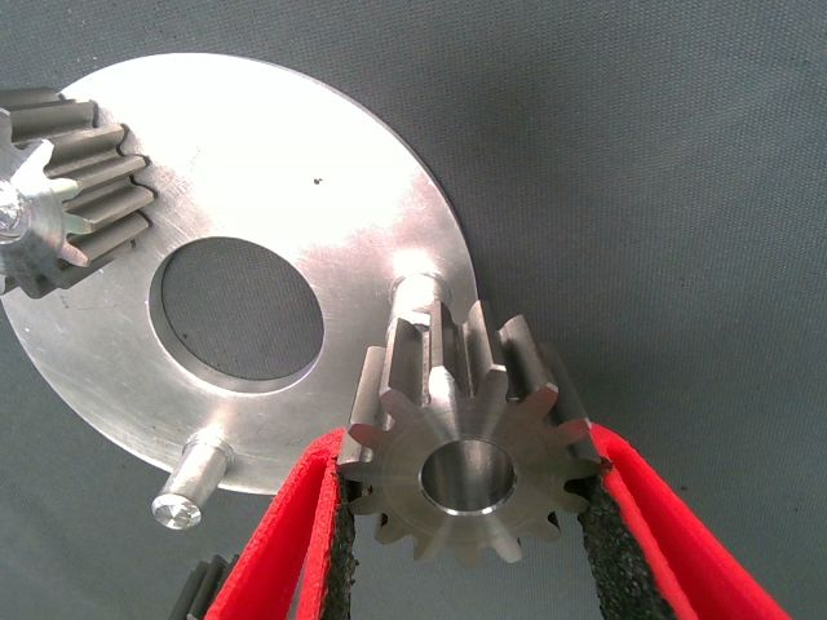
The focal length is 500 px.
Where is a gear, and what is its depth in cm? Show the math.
Location: (458, 452)
Opposite edges: (354, 406), (597, 468)
Size in pixels = √((597 − 354)² + (468 − 406)²) = 251 px
Real size ≈ 3.9 cm
Distance = focal length × real size / size in pixels = 500 × 3.9 / 251 = 7.8 cm
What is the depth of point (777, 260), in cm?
13.1
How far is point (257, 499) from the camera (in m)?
0.18
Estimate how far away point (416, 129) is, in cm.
12.0
